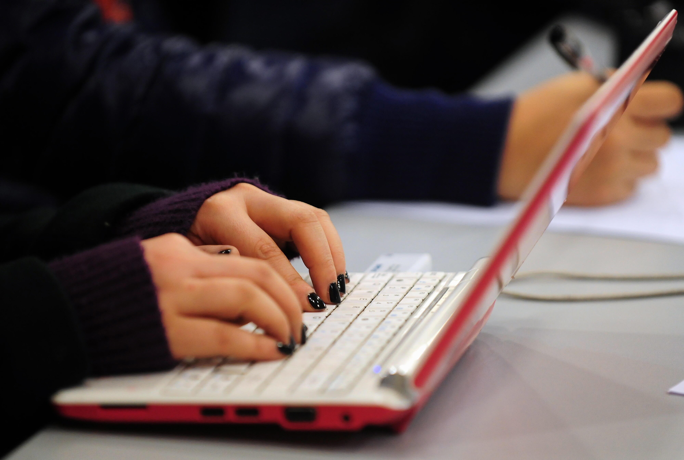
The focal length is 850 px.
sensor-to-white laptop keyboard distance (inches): 14.0
